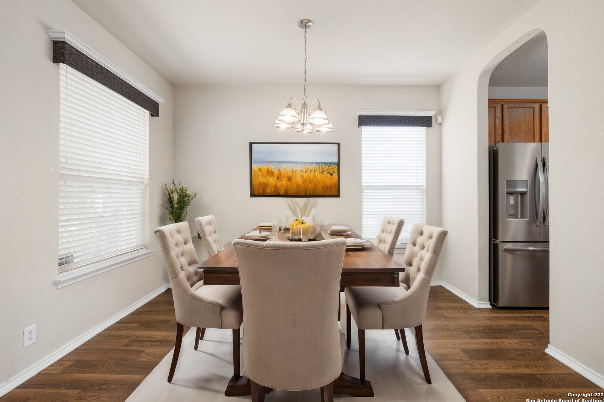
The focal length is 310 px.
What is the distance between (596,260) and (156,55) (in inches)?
160

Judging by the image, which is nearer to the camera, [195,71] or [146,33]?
[146,33]

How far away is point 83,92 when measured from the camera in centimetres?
248

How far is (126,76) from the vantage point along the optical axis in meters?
2.90

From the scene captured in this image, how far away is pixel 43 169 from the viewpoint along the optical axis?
2080 millimetres

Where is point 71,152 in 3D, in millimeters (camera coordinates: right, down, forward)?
(-1770, -376, 2360)

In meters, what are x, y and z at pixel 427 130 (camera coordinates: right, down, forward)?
(1.71, -0.96, 4.16)

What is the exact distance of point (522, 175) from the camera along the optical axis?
124 inches

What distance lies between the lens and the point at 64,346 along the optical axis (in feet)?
7.34

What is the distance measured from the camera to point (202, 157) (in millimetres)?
4144

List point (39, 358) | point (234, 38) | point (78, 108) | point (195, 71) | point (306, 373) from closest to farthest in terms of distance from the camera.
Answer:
point (306, 373) < point (39, 358) < point (78, 108) < point (234, 38) < point (195, 71)

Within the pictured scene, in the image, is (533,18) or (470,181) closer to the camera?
(533,18)

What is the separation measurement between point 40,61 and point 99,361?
6.79 feet

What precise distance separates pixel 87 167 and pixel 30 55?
0.87 metres

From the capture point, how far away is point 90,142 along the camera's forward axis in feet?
8.47

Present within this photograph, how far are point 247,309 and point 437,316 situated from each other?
2319mm

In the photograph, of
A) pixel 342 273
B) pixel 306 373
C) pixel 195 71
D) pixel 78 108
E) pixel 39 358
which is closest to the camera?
pixel 306 373

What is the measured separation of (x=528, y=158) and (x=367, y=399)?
2857 mm

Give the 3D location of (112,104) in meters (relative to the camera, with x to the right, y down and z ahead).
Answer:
(-1.78, -0.91, 2.88)

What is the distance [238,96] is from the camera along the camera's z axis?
4130 mm

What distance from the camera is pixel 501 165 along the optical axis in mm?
3153

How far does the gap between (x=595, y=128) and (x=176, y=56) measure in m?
3.58

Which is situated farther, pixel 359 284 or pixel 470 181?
pixel 470 181
